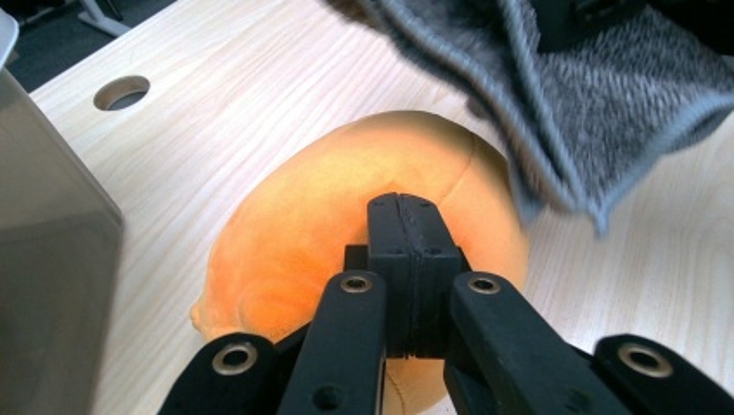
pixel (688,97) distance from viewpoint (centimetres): 12
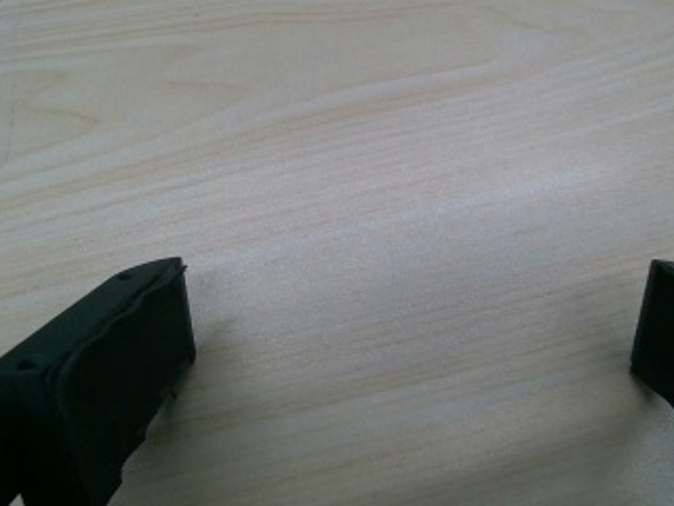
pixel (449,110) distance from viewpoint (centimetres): 13
